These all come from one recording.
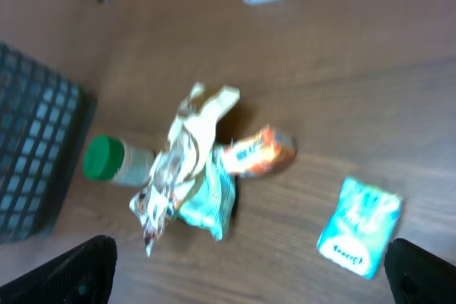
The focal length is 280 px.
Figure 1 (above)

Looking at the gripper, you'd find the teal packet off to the right in this shot.
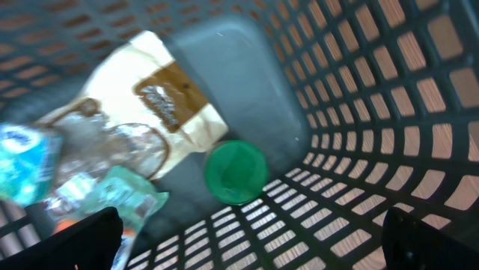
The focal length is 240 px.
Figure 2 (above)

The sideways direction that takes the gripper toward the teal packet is left.
